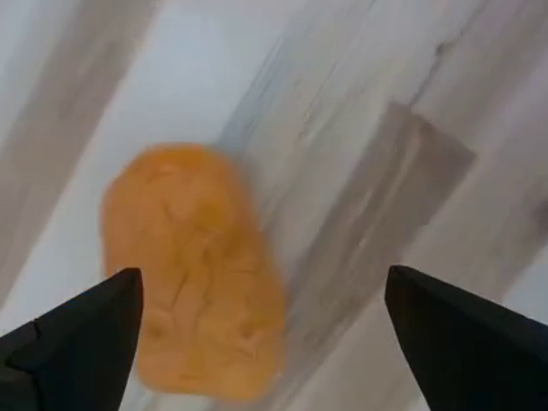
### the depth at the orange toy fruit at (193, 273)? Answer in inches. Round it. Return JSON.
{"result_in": 5}

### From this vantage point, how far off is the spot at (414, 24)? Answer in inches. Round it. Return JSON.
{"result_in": 6}

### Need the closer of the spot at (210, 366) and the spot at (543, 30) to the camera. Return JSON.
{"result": "spot at (210, 366)"}

